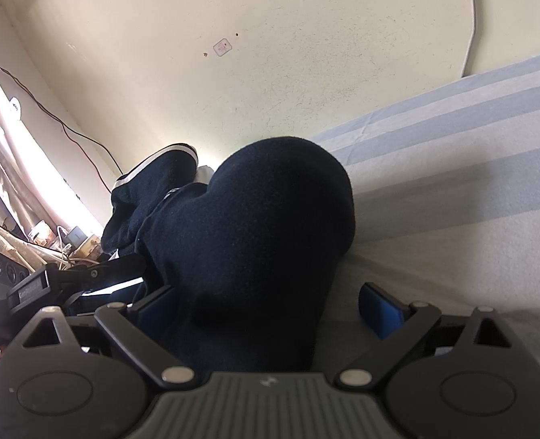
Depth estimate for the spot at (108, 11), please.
Maybe 45.0 centimeters.
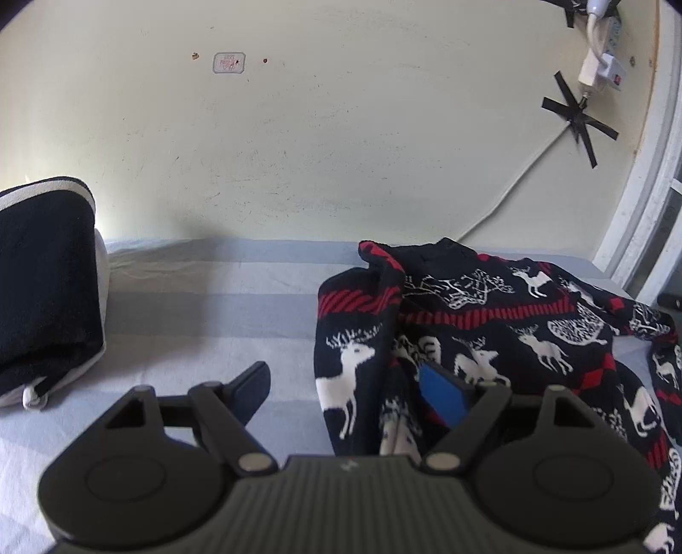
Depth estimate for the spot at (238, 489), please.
Maybe 5.0 centimeters.
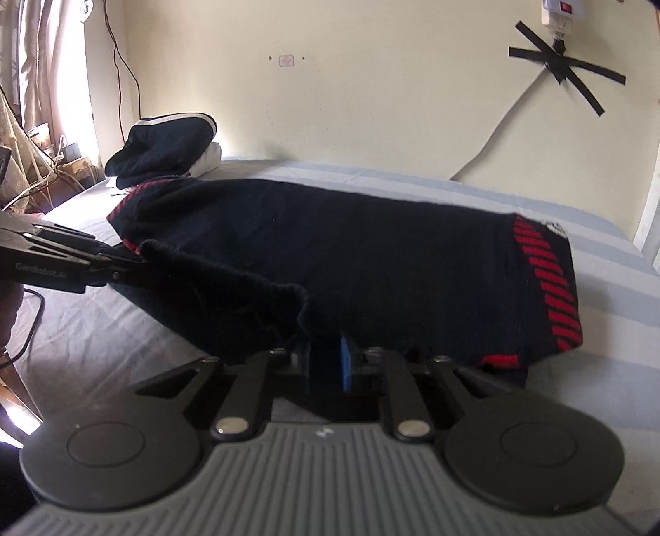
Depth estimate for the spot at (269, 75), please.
Maybe 46.3 centimeters.
